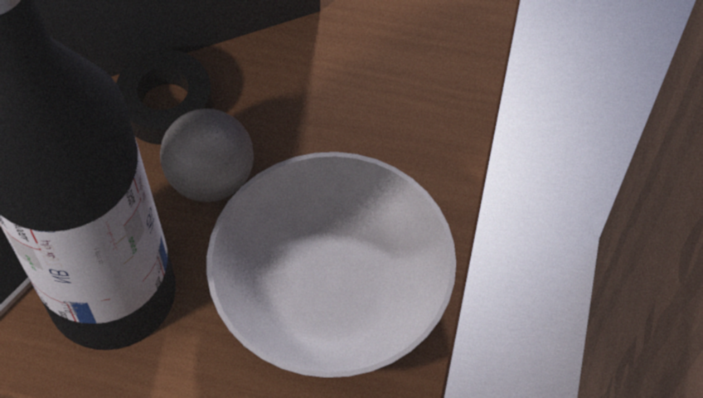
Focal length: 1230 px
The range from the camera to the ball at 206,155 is 70.6 cm.
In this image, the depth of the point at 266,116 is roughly 78.0 cm.
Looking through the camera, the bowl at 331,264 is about 72.6 cm away.
